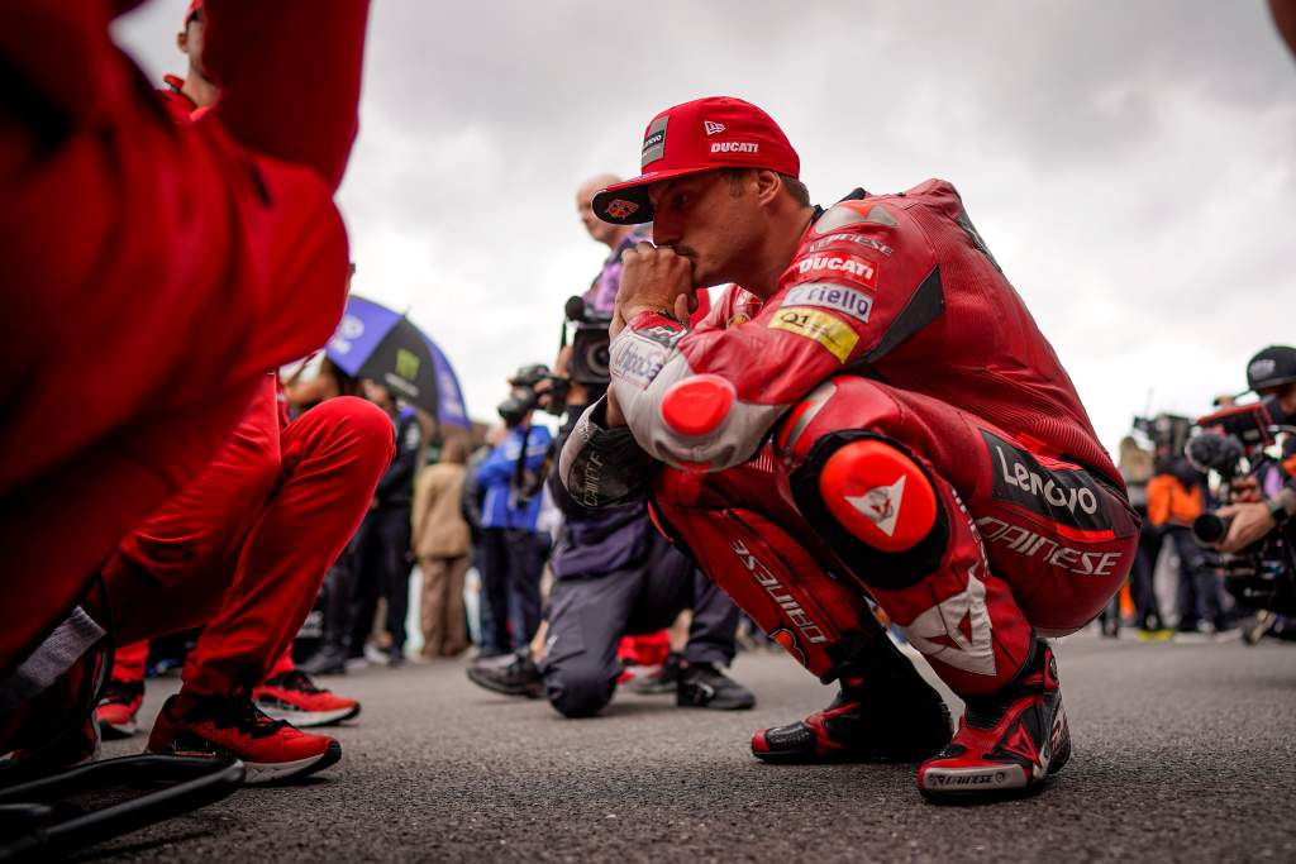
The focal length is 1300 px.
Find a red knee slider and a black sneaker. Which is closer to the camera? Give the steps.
Red knee slider: pixel (878, 495), depth ≈ 174.6 cm
Black sneaker: pixel (866, 720), depth ≈ 217.2 cm
Compare the depths: 174.6 < 217.2
Closer to the camera: red knee slider
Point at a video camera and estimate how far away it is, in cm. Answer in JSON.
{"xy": [589, 343], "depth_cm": 325.4}
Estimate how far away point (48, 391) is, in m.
1.264
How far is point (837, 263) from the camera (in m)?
1.855
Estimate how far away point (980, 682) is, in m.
1.834
